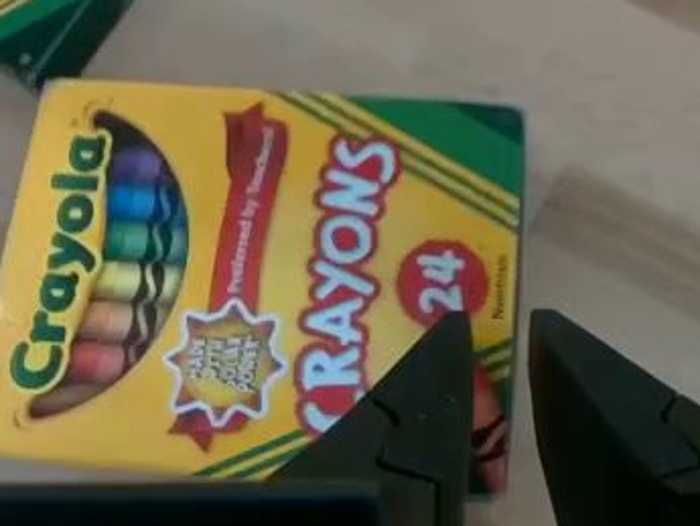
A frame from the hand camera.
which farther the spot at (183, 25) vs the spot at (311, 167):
the spot at (183, 25)
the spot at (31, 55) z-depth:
16.5 cm
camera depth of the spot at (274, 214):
12.7 cm
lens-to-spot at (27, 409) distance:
12.8 cm
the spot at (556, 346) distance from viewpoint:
8.8 cm
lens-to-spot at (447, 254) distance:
11.9 cm
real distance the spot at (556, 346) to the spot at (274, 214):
6.1 cm
